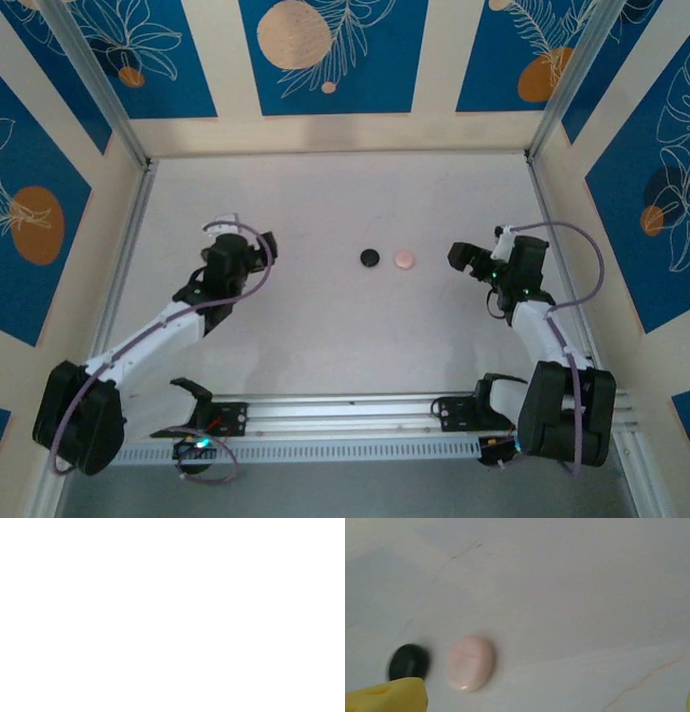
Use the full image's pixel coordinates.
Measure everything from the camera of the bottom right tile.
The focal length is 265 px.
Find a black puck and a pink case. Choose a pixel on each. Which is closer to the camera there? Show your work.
Black puck: at (408, 662), depth: about 27.1 cm
Pink case: at (471, 663), depth: about 22.9 cm
Comparison: 22.9 < 27.1
Closer to the camera: pink case
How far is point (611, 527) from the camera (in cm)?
24.2
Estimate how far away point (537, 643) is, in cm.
23.1
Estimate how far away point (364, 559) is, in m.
0.455
